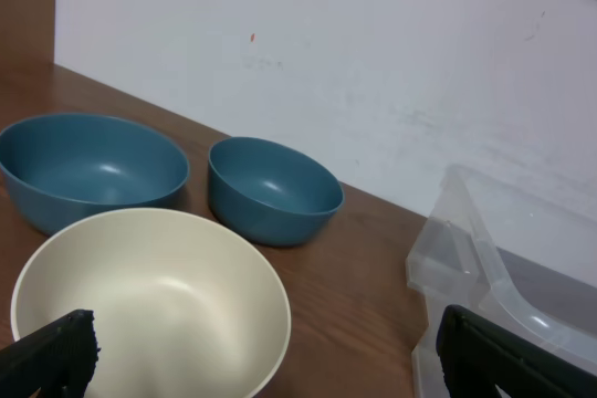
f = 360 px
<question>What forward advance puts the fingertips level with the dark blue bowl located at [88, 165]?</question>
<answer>Approximately 30.8 cm.</answer>
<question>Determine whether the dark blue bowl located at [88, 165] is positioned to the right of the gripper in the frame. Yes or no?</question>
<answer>No.</answer>
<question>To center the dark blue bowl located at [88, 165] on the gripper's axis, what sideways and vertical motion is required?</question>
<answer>Left: 19.3 cm, down: 7.0 cm.</answer>
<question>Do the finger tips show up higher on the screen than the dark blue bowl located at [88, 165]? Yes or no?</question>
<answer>No.</answer>
